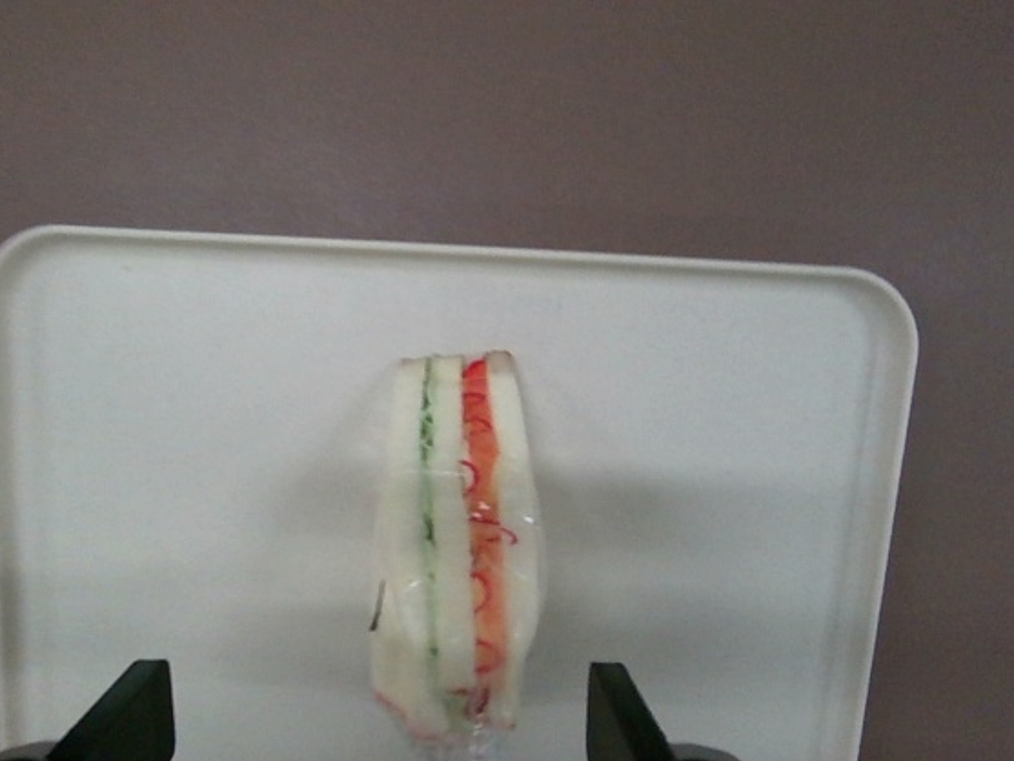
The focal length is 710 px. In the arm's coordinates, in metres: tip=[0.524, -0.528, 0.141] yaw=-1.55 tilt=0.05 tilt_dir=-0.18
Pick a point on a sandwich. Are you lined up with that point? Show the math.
Sandwich: pixel (456, 545)
Going straight down, the gripper lands at: (398, 582)
Error right in the image: about 0.019 m
Error up in the image: about 0.011 m
Image right, in the arm's axes = (cos(yaw), sin(yaw)) = (cos(-1.55), sin(-1.55)) = (0.021, -1.000)
Image up, in the arm's axes = (-sin(yaw), cos(yaw)) = (1.000, 0.021)
Move = error right * image right + error up * image up = 0.019 * (0.021, -1.000) + 0.011 * (1.000, 0.021) = (0.011, -0.019) m
New position = tip + move = (0.524, -0.528) + (0.011, -0.019) = (0.535, -0.547) m
Length of the move = sqrt(0.011^2 + (-0.019)^2) = 0.022 m
Lined up (within 0.02 m)? 0.022 >= 0.02, so no
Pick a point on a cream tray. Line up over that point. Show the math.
Cream tray: pixel (122, 456)
Going straight down, the gripper lands at: (398, 582)
Error right in the image: about -0.118 m
Error up in the image: about 0.033 m
Image right, in the arm's axes = (cos(yaw), sin(yaw)) = (cos(-1.55), sin(-1.55)) = (0.021, -1.000)
Image up, in the arm's axes = (-sin(yaw), cos(yaw)) = (1.000, 0.021)
Move = error right * image right + error up * image up = -0.118 * (0.021, -1.000) + 0.033 * (1.000, 0.021) = (0.031, 0.119) m
New position = tip + move = (0.524, -0.528) + (0.031, 0.119) = (0.555, -0.409) m
Length of the move = sqrt(0.031^2 + 0.119^2) = 0.123 m
Lined up already (within 0.02 m)? 0.123 >= 0.02, so no
